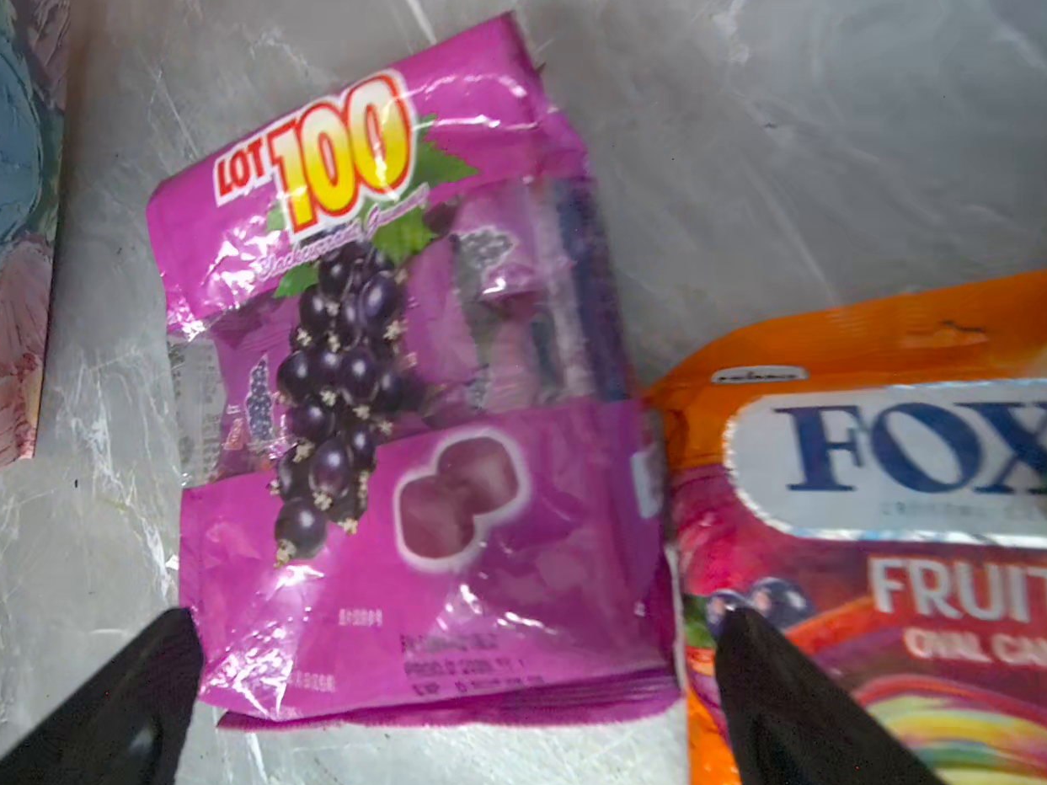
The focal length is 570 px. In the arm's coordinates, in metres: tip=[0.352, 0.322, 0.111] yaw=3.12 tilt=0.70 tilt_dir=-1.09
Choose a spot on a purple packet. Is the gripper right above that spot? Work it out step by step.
Purple packet: at (421, 566)
Spot straight below the gripper: (512, 588)
Error right in the picture: about -0.023 m
Error up in the picture: about 0.001 m
Picture right, in the arm's axes = (cos(yaw), sin(yaw)) = (cos(3.12), sin(3.12)) = (-1.000, 0.022)
Picture up, in the arm's axes = (-sin(yaw), cos(yaw)) = (-0.022, -1.000)
Move = error right * picture right + error up * picture up = -0.023 * (-1.000, 0.022) + 0.001 * (-0.022, -1.000) = (0.023, -0.002) m
New position = tip + move = (0.352, 0.322) + (0.023, -0.002) = (0.375, 0.320) m
Length of the move = sqrt(0.023^2 + (-0.002)^2) = 0.023 m
Lined up (within 0.02 m)? 0.023 >= 0.02, so no
